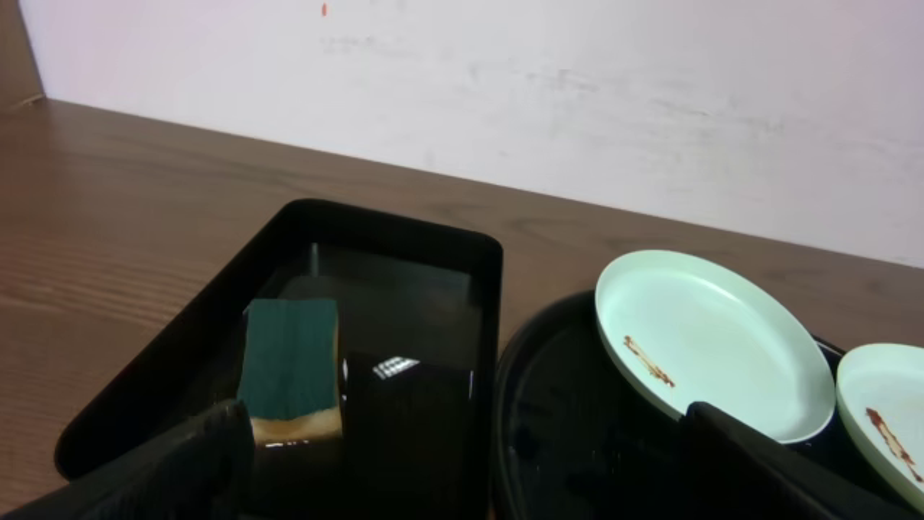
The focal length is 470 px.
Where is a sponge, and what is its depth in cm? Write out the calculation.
Location: (286, 390)
Opposite edges: (243, 372), (336, 368)
Apparent span = √((336 − 243)² + (372 − 368)²) = 93 px
True span ≈ 4.8 cm
Distance = focal length × true span ÷ apparent span = 470 × 4.8 ÷ 93 = 24.3 cm
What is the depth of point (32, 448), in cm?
23.0
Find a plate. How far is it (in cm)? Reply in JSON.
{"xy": [708, 341], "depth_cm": 37.7}
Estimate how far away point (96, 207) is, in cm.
40.9
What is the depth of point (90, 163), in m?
0.469
